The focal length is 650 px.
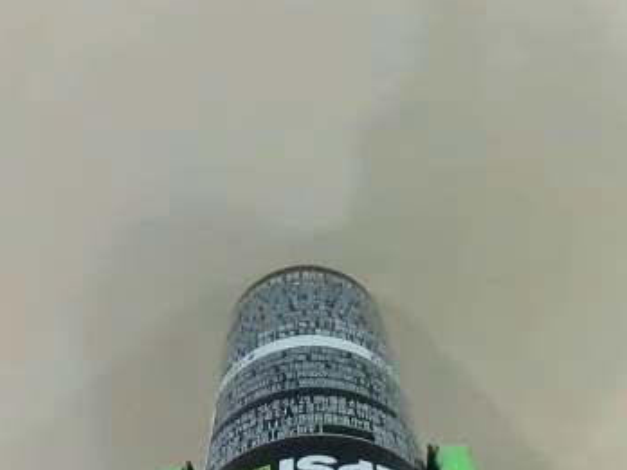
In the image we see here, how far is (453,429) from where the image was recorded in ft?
0.866

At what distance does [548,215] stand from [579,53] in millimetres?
63

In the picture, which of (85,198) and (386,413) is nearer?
(386,413)

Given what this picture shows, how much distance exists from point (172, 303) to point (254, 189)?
0.196ft

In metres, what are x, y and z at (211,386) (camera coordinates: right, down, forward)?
(-0.044, 0.064, 0.270)

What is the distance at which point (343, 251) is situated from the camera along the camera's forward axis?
9.89 inches

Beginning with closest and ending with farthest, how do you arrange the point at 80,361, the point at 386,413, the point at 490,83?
the point at 386,413
the point at 490,83
the point at 80,361

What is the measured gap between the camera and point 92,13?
24.0 cm

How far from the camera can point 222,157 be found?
24.8 centimetres

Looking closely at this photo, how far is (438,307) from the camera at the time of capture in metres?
0.253

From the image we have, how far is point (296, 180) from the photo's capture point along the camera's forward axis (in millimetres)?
247

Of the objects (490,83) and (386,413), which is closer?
(386,413)

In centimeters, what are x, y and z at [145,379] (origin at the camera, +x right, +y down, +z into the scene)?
(-7.4, 6.2, 27.3)

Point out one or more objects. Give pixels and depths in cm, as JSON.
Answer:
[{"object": "can", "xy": [308, 400], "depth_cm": 13.9}]

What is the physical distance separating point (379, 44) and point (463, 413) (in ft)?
0.502

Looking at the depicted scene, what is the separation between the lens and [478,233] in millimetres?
245

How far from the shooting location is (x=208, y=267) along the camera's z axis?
0.259m

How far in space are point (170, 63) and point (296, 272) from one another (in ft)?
0.308
